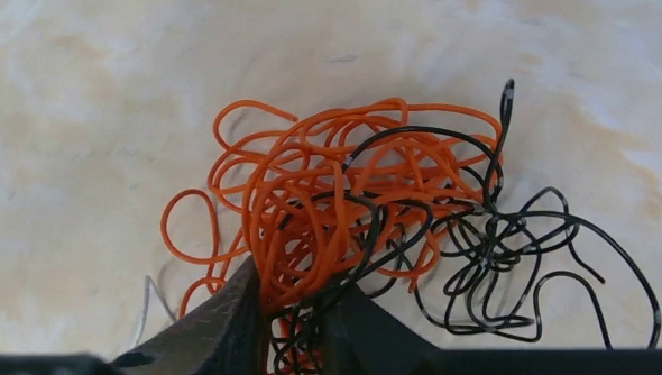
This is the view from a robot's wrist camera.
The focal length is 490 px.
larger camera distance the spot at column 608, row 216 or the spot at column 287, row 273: spot at column 608, row 216
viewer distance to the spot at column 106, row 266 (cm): 17.6
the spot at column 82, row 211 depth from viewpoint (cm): 17.6
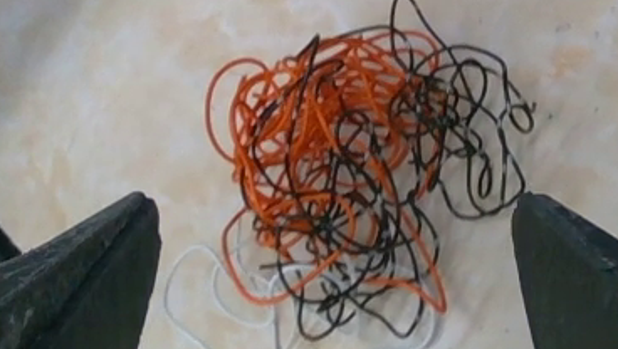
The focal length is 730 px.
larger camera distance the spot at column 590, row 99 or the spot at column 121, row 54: spot at column 121, row 54
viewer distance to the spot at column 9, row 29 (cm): 47.2
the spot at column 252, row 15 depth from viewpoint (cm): 36.1
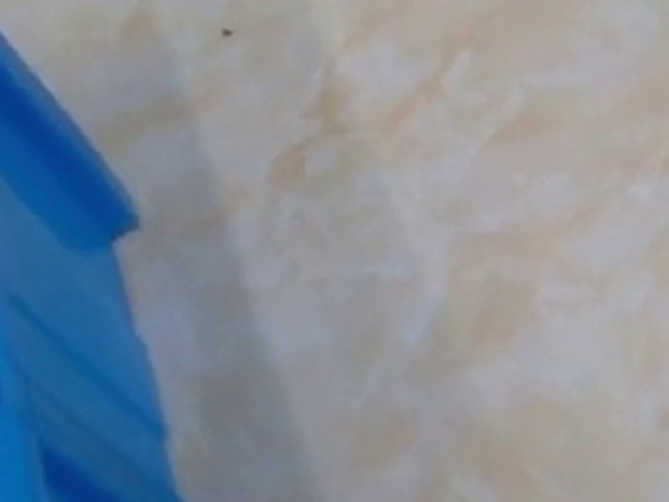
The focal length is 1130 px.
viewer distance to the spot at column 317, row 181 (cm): 38.6
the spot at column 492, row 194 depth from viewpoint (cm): 35.9
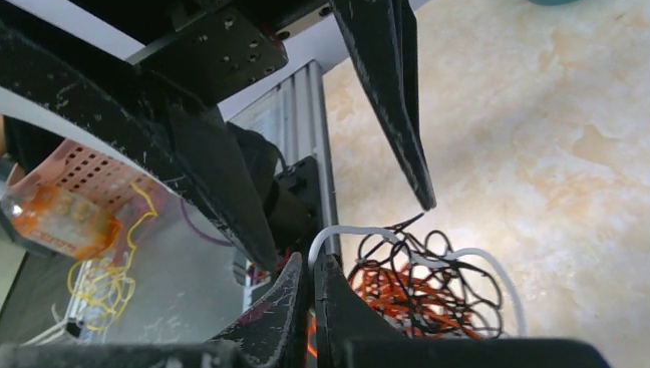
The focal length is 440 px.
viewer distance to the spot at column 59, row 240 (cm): 74.1
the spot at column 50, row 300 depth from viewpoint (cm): 291.9
